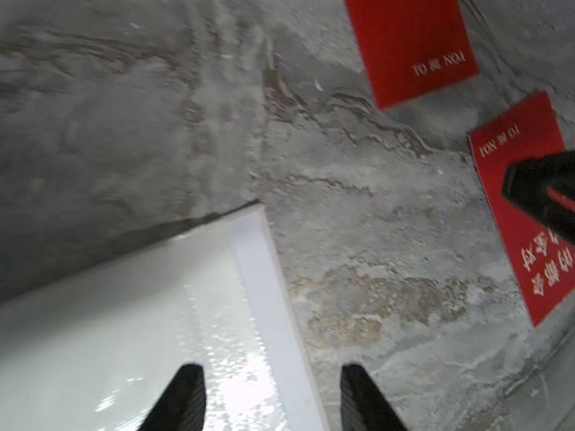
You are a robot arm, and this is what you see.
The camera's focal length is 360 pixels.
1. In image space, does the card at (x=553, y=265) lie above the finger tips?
yes
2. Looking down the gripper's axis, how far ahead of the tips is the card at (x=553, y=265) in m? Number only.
0.160
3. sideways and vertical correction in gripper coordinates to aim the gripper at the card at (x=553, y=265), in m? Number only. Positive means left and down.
-0.216, 0.090
